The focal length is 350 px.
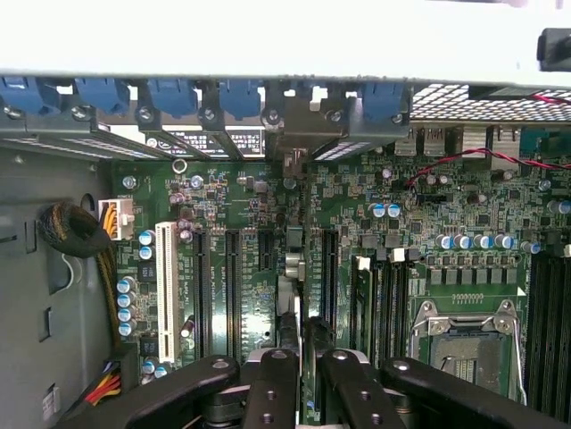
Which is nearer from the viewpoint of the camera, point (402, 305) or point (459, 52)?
point (459, 52)

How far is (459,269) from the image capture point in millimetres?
233

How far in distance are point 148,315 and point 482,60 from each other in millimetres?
220

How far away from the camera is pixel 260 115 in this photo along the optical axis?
4.48 inches

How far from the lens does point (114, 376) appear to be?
0.664 ft

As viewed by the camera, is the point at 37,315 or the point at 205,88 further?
the point at 37,315

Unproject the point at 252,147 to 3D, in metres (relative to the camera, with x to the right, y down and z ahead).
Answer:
(-0.021, -0.045, 0.222)

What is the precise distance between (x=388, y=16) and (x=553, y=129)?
0.652ft

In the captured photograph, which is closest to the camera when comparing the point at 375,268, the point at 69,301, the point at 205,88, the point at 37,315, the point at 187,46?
the point at 187,46

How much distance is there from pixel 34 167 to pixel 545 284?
1.014 feet

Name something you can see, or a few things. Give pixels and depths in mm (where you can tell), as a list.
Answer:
- CPU socket (468, 344): 237 mm
- green motherboard (241, 206): 224 mm
- gpu (294, 269)

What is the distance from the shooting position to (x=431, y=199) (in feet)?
0.741

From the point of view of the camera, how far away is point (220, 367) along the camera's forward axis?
9.4 centimetres

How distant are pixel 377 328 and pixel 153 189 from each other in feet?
0.563

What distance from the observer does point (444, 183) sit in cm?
22.6

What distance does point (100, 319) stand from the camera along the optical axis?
0.702ft

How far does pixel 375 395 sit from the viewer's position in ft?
0.260

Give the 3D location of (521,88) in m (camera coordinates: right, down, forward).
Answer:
(0.054, -0.030, 0.080)
